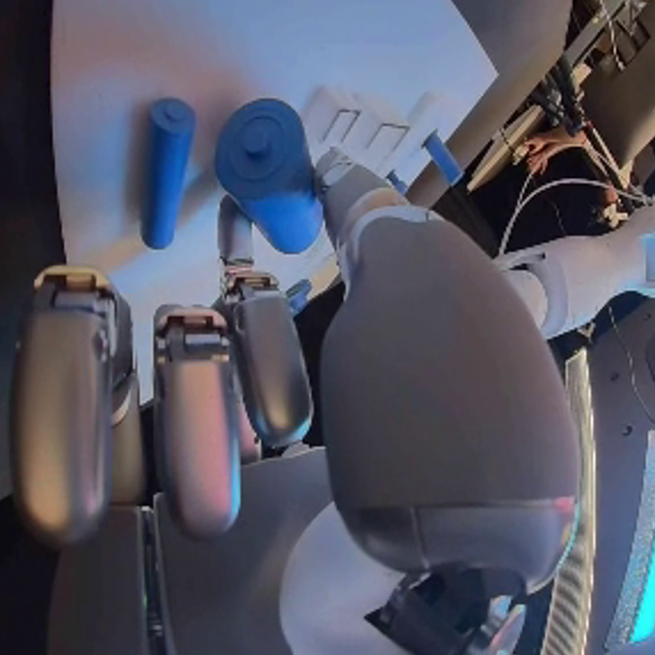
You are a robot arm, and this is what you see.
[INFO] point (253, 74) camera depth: 0.095 m
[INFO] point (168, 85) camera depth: 0.075 m
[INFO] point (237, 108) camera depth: 0.103 m
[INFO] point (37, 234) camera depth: 0.080 m
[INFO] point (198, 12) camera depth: 0.063 m
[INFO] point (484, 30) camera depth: 0.185 m
